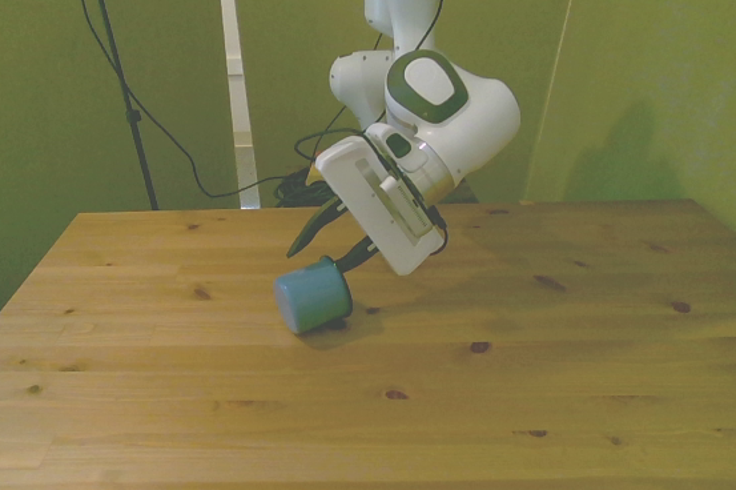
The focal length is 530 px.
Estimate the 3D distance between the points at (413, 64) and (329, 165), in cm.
16.9
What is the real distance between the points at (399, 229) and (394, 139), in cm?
12.0
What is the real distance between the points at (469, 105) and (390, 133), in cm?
10.9
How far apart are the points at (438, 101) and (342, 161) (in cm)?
13.8
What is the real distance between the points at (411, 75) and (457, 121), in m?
0.082
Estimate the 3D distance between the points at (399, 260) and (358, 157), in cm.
14.9
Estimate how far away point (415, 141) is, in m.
0.662
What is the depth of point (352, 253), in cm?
69.3
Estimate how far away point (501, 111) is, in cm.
64.5
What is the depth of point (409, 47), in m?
0.792
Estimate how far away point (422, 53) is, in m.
0.660
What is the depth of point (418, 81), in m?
0.654
